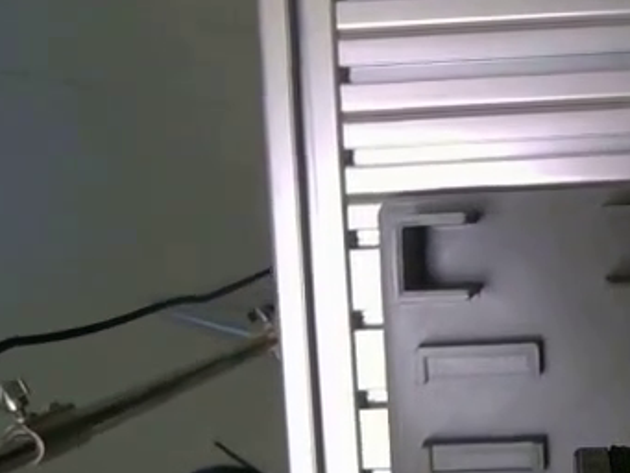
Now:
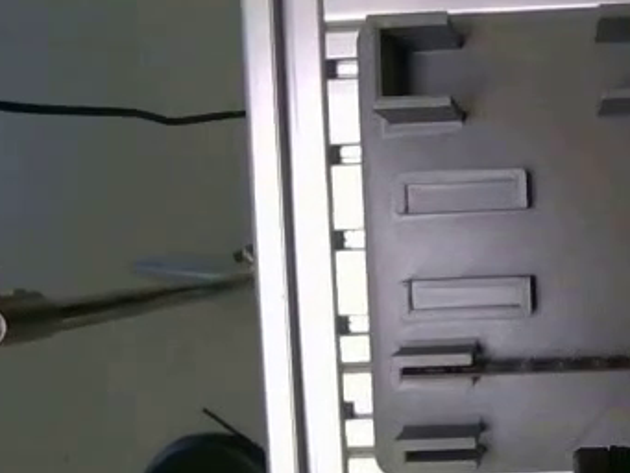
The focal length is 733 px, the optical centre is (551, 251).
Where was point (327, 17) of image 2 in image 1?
[349, 190]
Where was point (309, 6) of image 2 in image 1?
[332, 185]
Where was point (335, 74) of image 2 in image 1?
[357, 244]
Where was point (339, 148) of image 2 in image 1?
[361, 313]
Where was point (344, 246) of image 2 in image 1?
[367, 404]
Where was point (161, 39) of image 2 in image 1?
[170, 81]
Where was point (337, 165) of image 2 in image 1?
[360, 329]
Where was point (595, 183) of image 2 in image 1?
[603, 351]
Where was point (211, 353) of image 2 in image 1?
[224, 388]
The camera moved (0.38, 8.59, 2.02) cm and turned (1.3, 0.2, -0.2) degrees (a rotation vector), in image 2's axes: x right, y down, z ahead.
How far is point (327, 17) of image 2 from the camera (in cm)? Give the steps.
In image 1: (349, 190)
Lens distortion: small
Corrected for the turn = (349, 190) rotated by (-1.3, -0.2, 0.2) degrees = (347, 206)
Parallax in y = 206 - 17 = 189 px
Pixels from centre = 206 - 251 = -45 px
Depth = (focal length * move down - pixels from centre * move ahead) / parallax = (733 * 8.59 - (-45) * 2.02) / 189 = (6296.47 - (-90.9)) / 189 = 6387.37 / 189 = 33.8 cm
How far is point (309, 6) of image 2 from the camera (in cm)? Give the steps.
In image 1: (332, 185)
Lens distortion: small
Corrected for the turn = (332, 185) rotated by (-1.3, -0.2, 0.2) degrees = (330, 201)
Parallax in y = 201 - 6 = 195 px
Pixels from centre = 201 - 251 = -50 px
Depth = (focal length * move down - pixels from centre * move ahead) / parallax = (733 * 8.59 - (-50) * 2.02) / 195 = (6296.47 - (-101)) / 195 = 6397.47 / 195 = 32.8 cm
